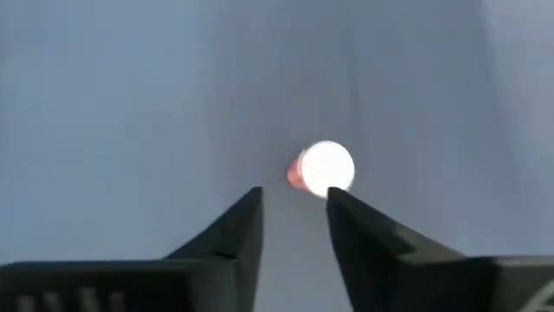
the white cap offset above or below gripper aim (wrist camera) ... 2 mm up.
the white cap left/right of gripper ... Right.
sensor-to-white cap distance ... 133 mm.
